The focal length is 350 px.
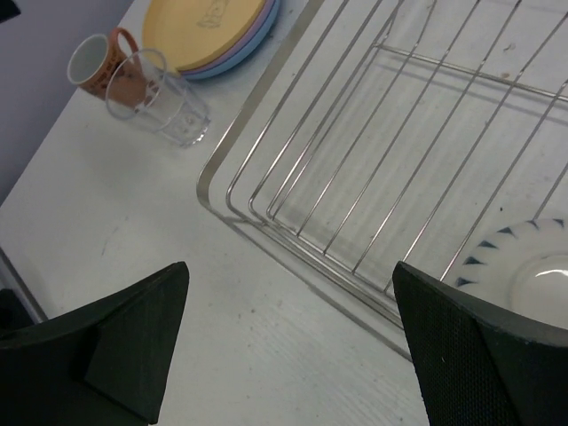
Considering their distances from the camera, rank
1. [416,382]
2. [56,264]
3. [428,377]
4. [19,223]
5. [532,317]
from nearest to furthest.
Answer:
[428,377] → [532,317] → [416,382] → [56,264] → [19,223]

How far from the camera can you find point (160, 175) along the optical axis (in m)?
0.436

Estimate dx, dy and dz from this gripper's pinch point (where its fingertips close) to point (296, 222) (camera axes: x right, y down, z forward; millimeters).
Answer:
(7, -14, 195)

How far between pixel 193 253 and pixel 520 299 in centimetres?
30.5

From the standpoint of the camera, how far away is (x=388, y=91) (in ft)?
1.120

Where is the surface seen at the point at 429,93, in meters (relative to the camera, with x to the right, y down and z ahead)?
(0.129, -0.117, 0.324)

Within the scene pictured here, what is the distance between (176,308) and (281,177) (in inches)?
9.70

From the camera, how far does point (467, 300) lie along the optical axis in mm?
98

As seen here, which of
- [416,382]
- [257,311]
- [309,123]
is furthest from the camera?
[309,123]

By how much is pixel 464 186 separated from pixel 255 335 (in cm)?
23.0

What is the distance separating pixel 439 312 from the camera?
0.101 meters

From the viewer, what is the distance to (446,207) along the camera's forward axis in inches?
11.51

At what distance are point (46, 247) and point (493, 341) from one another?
0.570m

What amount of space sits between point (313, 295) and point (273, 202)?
0.103 m

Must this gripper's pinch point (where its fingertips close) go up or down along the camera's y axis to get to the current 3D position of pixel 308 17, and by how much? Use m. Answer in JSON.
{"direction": "up", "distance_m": 0.172}

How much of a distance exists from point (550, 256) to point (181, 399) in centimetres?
33.6

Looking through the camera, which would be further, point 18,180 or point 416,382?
point 18,180

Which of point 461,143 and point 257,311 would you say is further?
point 257,311

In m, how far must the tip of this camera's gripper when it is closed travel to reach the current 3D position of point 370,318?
0.174

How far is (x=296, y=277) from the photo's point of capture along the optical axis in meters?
0.330

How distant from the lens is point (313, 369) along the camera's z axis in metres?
0.302

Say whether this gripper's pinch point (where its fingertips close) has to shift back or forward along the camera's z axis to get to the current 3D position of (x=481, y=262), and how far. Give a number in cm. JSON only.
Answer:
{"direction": "forward", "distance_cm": 6.5}

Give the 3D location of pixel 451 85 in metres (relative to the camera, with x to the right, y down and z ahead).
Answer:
(0.147, -0.122, 0.318)

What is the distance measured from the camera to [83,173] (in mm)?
498

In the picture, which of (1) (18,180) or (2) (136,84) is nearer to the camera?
(2) (136,84)

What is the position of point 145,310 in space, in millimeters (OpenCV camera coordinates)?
(-44, 28, 105)

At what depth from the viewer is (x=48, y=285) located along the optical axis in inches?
18.35
